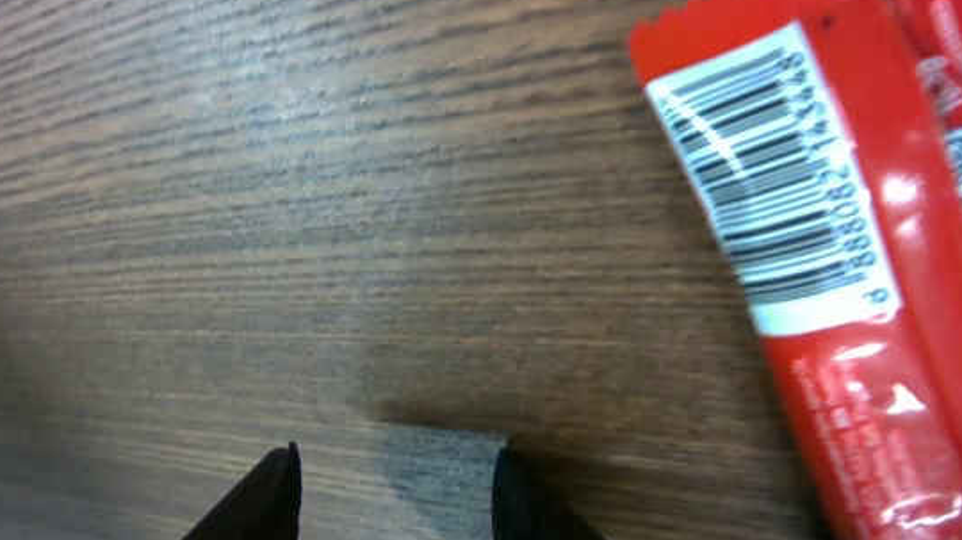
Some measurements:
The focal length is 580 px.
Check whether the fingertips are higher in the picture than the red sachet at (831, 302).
no
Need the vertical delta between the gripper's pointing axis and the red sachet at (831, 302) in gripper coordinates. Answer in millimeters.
up: 42 millimetres
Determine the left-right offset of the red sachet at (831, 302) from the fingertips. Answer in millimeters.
right: 47 millimetres
